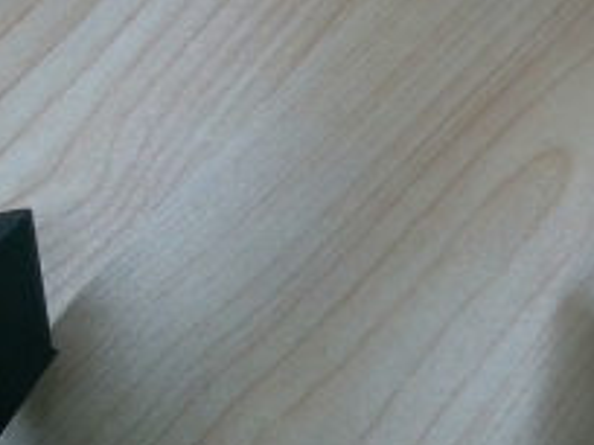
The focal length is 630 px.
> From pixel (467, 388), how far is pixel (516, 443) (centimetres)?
about 1.0cm
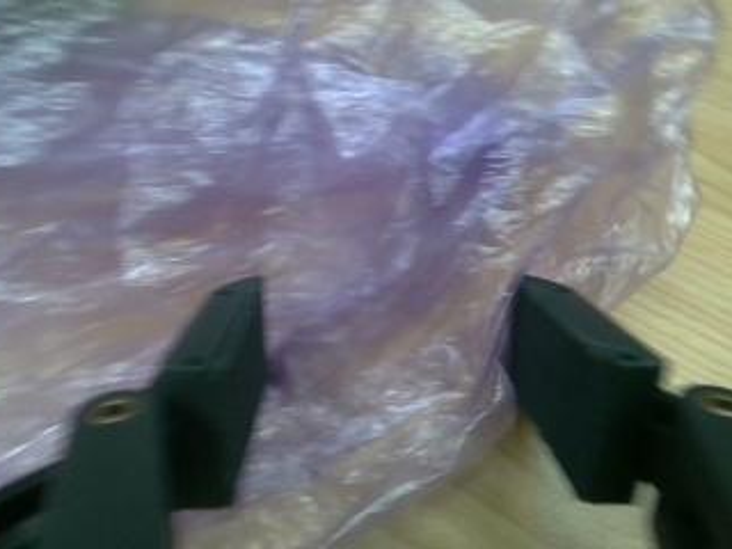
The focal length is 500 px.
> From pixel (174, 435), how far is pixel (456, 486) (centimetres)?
about 5.6cm
